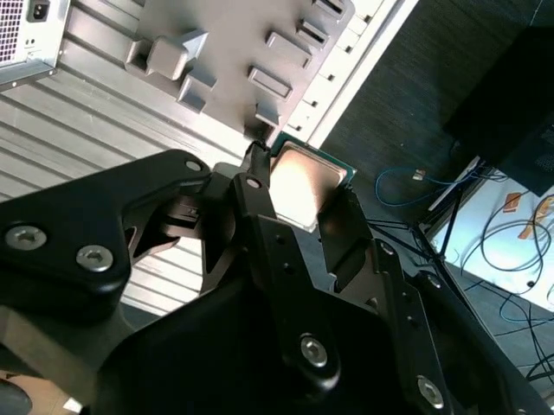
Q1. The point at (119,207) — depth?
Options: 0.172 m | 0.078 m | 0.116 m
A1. 0.078 m

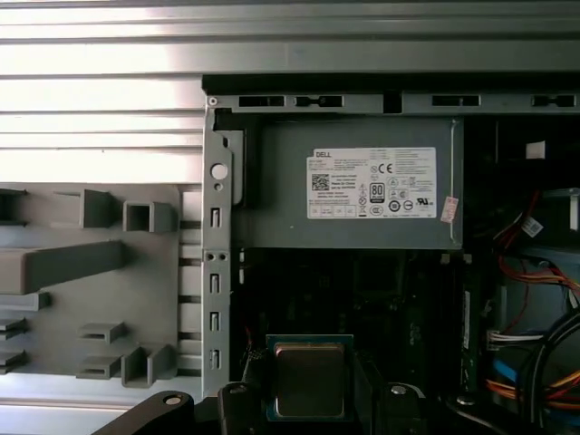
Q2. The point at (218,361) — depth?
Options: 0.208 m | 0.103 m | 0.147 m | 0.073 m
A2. 0.208 m

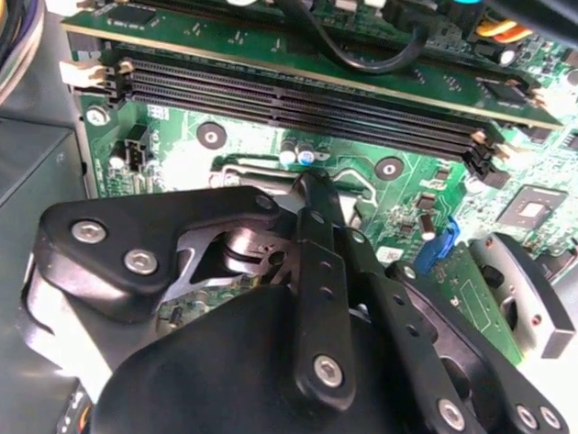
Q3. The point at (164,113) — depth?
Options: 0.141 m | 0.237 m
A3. 0.141 m

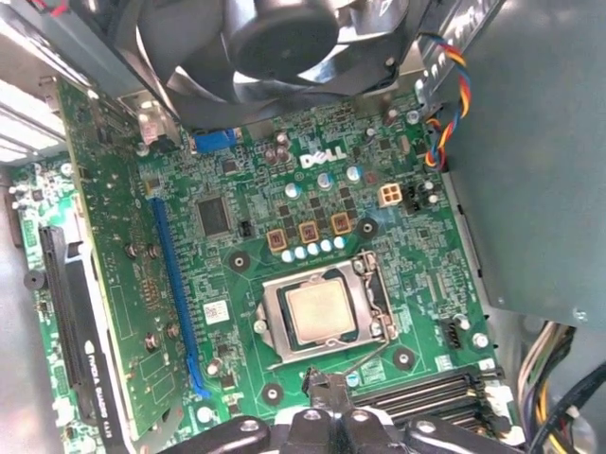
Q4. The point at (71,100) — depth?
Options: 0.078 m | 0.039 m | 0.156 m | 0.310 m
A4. 0.156 m

